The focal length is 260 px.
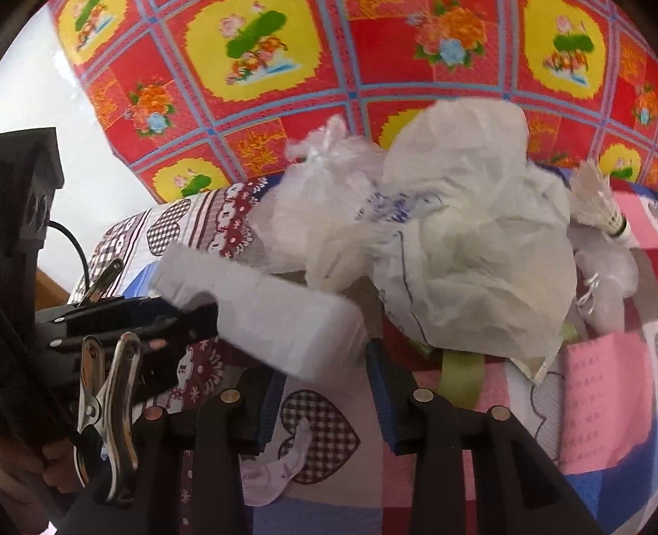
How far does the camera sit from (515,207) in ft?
0.320

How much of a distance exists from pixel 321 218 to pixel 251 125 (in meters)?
0.138

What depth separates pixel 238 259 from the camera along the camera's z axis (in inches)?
8.51

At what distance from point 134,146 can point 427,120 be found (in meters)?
0.317

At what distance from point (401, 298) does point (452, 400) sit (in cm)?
5.9

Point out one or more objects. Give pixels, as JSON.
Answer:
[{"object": "pink slip", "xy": [599, 398]}, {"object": "shuttlecock", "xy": [603, 205]}]

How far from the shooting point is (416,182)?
0.119 metres

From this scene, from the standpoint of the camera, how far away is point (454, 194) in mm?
105

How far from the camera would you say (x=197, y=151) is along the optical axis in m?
0.253

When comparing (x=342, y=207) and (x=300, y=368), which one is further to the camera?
(x=342, y=207)

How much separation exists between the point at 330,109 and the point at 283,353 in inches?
8.53

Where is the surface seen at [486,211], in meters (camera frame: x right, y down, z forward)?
(0.069, -0.025, 0.100)

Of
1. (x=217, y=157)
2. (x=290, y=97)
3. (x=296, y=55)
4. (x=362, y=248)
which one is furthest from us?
(x=217, y=157)

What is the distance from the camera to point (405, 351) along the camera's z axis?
0.470 ft

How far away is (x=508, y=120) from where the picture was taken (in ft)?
0.296

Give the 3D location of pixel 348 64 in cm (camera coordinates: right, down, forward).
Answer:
(1.7, -17.2, 17.4)

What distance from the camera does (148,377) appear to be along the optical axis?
6.9cm

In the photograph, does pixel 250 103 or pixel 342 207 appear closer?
pixel 342 207
